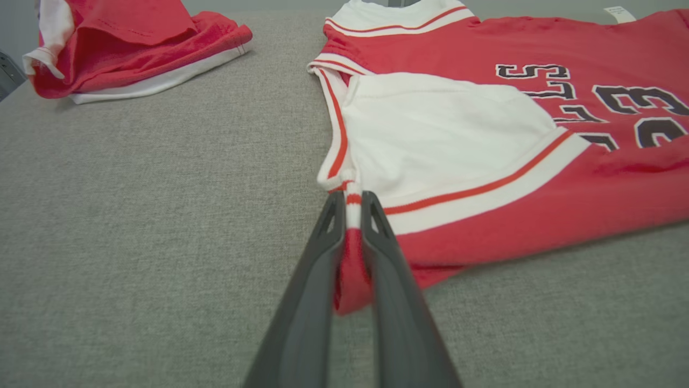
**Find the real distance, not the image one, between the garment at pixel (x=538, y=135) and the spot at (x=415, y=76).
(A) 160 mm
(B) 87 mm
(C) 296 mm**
(B) 87 mm

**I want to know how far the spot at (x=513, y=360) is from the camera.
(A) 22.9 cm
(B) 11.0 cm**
(B) 11.0 cm

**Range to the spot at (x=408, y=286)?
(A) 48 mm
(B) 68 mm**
(B) 68 mm

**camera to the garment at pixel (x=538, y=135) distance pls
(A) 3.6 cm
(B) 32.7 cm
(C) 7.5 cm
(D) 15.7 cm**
(D) 15.7 cm

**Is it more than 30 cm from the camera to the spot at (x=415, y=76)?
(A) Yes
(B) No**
(B) No

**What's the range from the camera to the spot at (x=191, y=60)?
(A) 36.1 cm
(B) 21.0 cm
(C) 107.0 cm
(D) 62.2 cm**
(B) 21.0 cm

